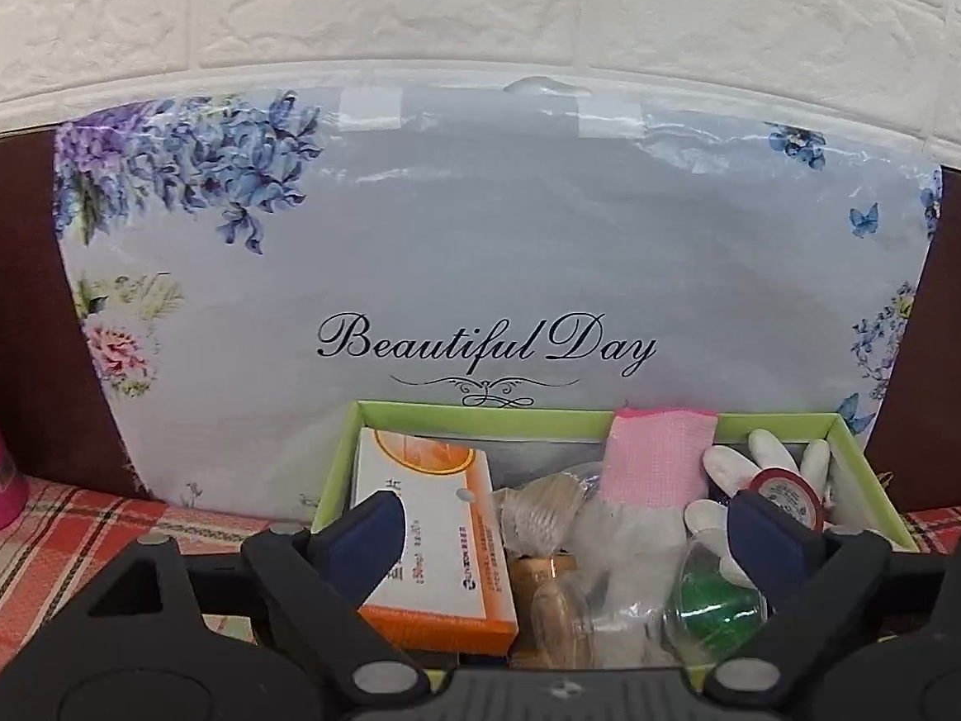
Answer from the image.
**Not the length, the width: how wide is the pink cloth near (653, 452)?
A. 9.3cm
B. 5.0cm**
B. 5.0cm

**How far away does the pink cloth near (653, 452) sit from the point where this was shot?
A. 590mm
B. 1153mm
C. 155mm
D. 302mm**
D. 302mm

